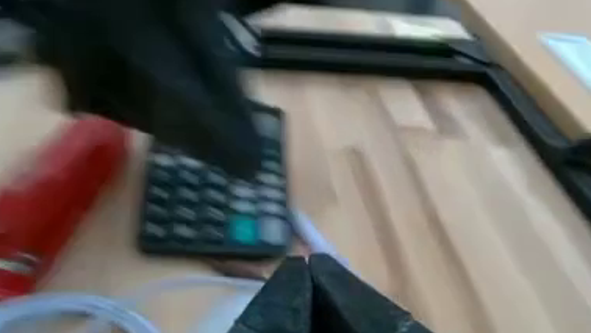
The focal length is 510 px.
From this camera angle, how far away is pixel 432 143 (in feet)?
1.744

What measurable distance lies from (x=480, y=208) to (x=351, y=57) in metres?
0.248

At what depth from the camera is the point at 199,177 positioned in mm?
397

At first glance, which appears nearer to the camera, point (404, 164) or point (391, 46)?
point (404, 164)

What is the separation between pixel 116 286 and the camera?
1.096 feet

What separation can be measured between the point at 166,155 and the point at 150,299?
4.89 inches

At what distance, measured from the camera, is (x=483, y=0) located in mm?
866

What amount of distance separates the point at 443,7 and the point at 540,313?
662 mm

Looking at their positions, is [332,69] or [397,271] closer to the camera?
[397,271]

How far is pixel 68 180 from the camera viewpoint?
345mm

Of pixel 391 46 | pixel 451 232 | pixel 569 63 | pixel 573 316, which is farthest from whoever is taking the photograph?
pixel 569 63

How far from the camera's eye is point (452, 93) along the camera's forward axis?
2.040 ft

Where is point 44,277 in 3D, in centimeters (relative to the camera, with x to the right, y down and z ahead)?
(-17.0, 7.5, 32.9)

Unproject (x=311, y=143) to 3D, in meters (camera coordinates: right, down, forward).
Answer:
(0.015, -0.022, 0.499)

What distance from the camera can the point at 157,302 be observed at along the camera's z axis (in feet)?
1.082

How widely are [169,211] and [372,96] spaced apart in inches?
11.86

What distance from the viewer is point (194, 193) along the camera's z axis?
38.7 cm

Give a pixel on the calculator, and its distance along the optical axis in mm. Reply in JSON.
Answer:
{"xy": [214, 189], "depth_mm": 391}
